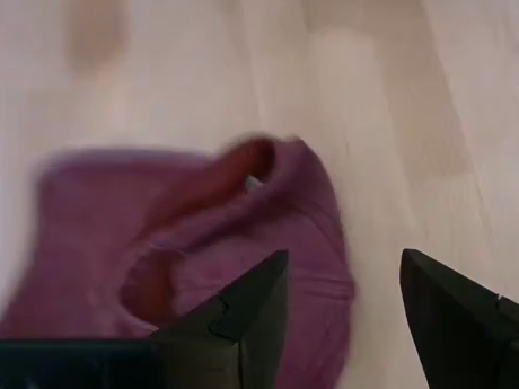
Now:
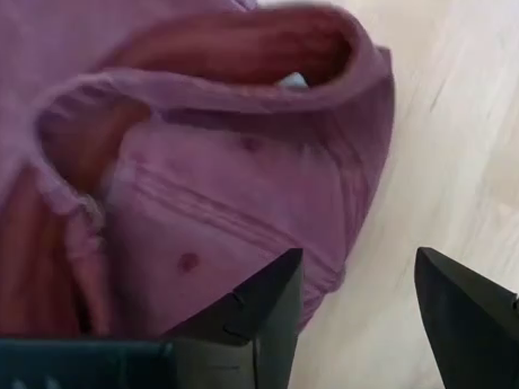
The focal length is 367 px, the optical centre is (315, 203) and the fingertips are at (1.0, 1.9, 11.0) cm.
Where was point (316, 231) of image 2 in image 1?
[319, 263]
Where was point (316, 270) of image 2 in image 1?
[330, 285]
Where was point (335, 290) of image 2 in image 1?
[355, 296]
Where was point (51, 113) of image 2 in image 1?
[125, 286]
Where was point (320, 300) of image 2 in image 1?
[349, 307]
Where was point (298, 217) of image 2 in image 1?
[303, 260]
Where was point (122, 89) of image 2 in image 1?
[160, 248]
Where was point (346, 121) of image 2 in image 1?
[297, 187]
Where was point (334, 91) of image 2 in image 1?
[276, 176]
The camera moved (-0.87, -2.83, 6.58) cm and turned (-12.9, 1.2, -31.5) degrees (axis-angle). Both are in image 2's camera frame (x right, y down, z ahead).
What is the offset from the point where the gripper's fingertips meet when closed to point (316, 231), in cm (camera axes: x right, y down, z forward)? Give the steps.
Match in image 1: (319, 263)
Lens distortion: small
Without the rotation = (319, 263) rotated by (12.9, -1.2, 31.5) degrees = (302, 175)
Shift in y = 175 − 231 = -56 px
Pixels from centre = 175 − 203 = -28 px
Depth = (focal length × move down − pixels from centre × move ahead) ÷ shift = (367 × (-2.83) − (-28) × 6.58) ÷ (-56) = (-1038.61 − (-184.24)) ÷ (-56) = -854.37 ÷ (-56) = 15.3 cm
Right of the camera = (x − centre x) × depth ÷ focal length = (316 − 315) × 15.3 ÷ 367 = 0.0 cm
Down from the camera = (y − centre y) × depth ÷ focal length = (231 − 203) × 15.3 ÷ 367 = 1.2 cm
Offset = (right, down, depth) − fingertips = (0.0, 1.2, 15.3) − (1.0, 1.9, 11.0) = (-1.0, -0.7, 4.3) cm
Between the fingers? no
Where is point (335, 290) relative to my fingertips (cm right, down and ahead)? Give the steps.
Match in image 1: (355, 296)
Lens distortion: small
Without the rotation = (355, 296) rotated by (12.9, -1.2, 31.5) degrees = (316, 220)
Shift in y = 220 − 290 = -70 px
Pixels from centre = 220 − 203 = 17 px
Depth = (focal length × move down − pixels from centre × move ahead) ÷ shift = (367 × (-2.83) − 17 × 6.58) ÷ (-70) = (-1038.61 − 111.86) ÷ (-70) = -1150.47 ÷ (-70) = 16.4 cm
Right of the camera = (x − centre x) × depth ÷ focal length = (335 − 315) × 16.4 ÷ 367 = 0.9 cm
Down from the camera = (y − centre y) × depth ÷ focal length = (290 − 203) × 16.4 ÷ 367 = 3.9 cm
Offset = (right, down, depth) − fingertips = (0.9, 3.9, 16.4) − (1.0, 1.9, 11.0) = (-0.1, 2.0, 5.4) cm
Between the fingers? no
